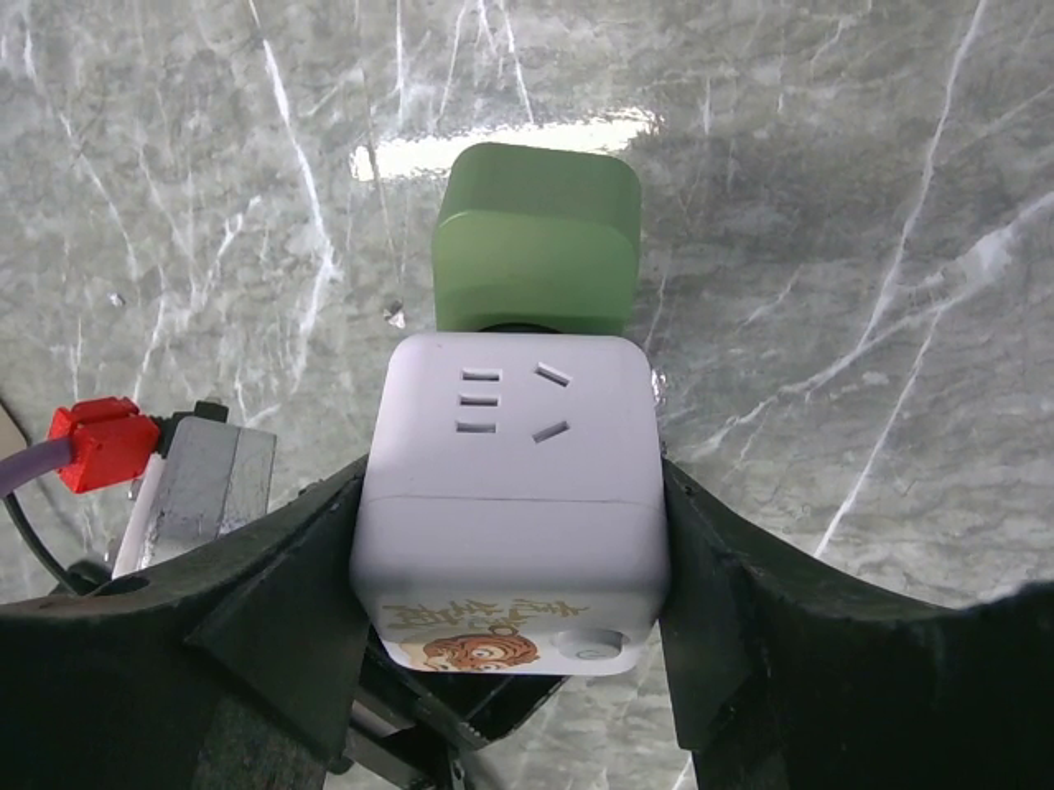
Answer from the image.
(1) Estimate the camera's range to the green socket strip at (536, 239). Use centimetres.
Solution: 15.2 centimetres.
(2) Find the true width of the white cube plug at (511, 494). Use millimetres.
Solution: 55 millimetres, roughly.
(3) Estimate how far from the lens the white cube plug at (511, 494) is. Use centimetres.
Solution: Looks like 11.7 centimetres.
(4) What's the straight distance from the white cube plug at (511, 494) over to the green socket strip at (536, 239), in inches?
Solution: Estimated: 2.5 inches.
